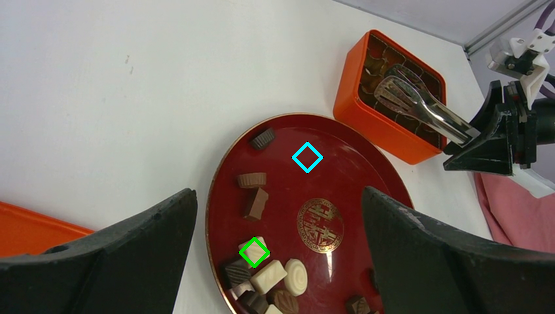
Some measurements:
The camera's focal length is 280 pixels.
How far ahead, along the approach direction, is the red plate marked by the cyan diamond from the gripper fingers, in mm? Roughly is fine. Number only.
171

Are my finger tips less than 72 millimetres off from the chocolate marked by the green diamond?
No

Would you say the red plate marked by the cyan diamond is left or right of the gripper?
right

